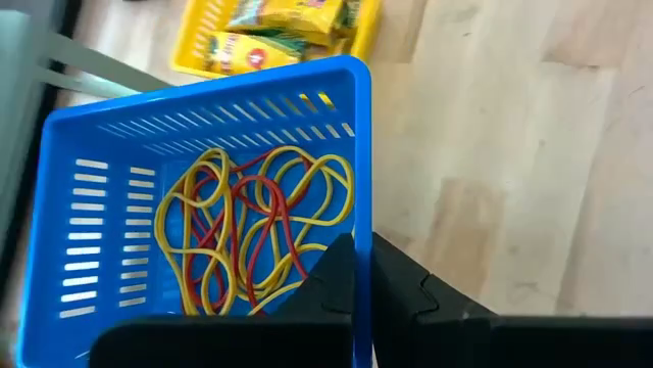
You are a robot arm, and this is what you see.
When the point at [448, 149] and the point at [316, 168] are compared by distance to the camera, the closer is the point at [316, 168].
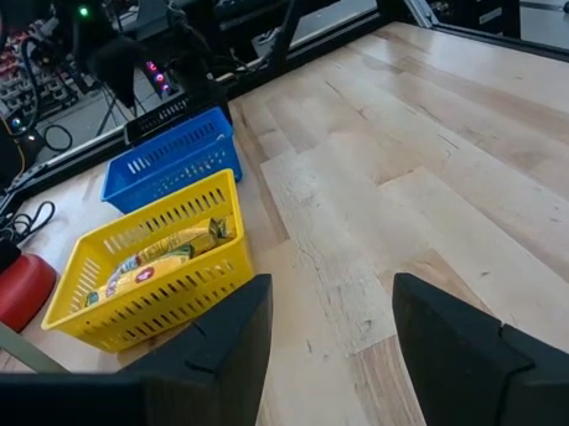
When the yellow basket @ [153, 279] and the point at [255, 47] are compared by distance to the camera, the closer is the yellow basket @ [153, 279].
